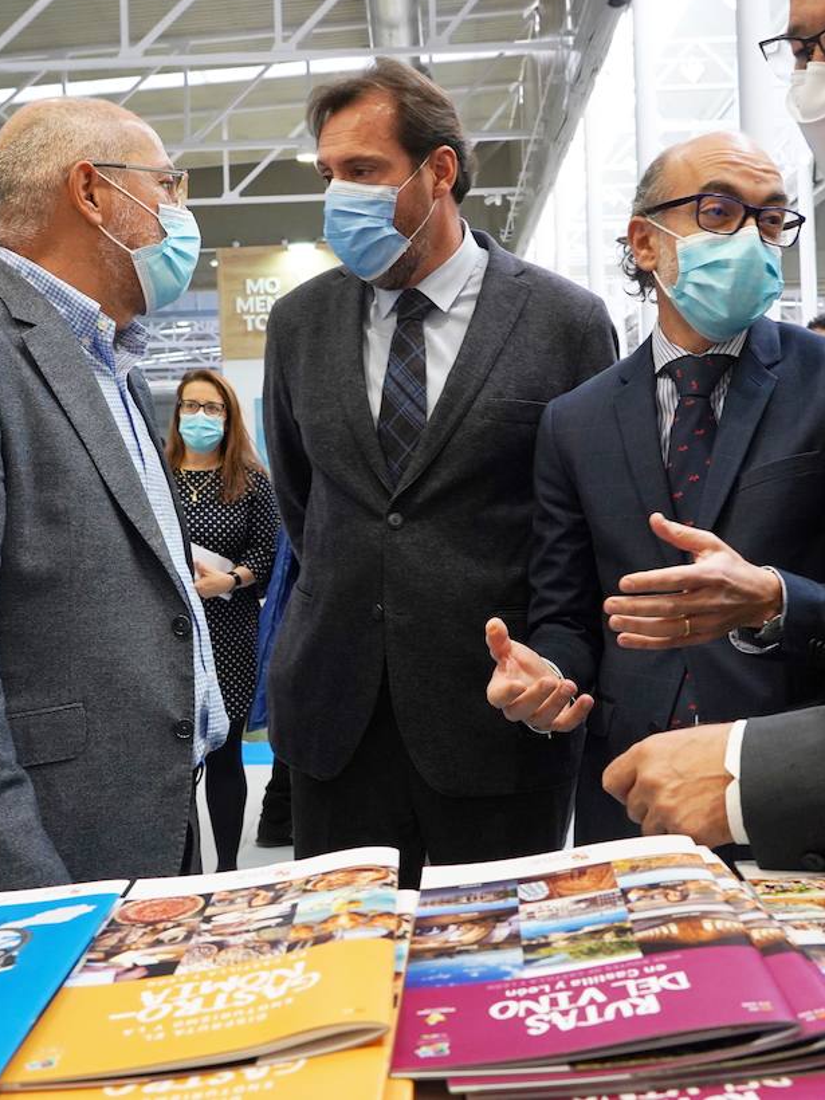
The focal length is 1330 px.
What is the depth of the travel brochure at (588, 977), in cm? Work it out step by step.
Opposite edges: (392, 1071), (792, 1012)
Physical size ≈ 27.0 cm
Size in the image = √((792 − 392)² + (1071 − 1012)²) = 404 px
Distance from the camera = focal length × physical size ÷ size in the image = 1330 × 27.0 ÷ 404 = 88.9 cm
